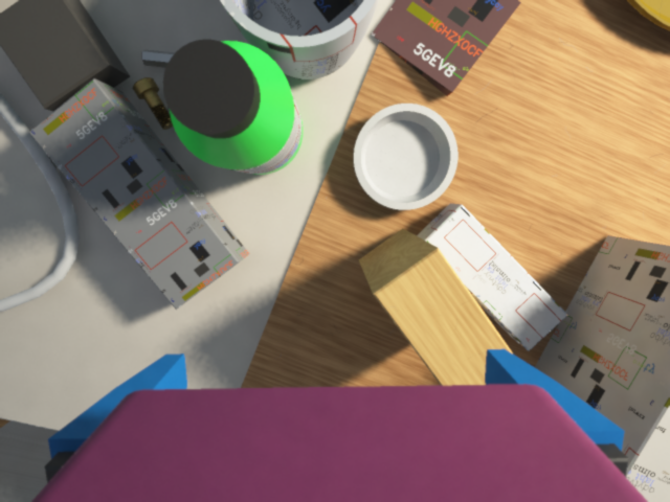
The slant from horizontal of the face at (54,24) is 0°.
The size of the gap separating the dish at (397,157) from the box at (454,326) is 1cm.
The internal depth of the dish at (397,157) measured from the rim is 1cm.
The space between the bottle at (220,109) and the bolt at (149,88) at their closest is 2cm.
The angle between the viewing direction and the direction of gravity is 8°.
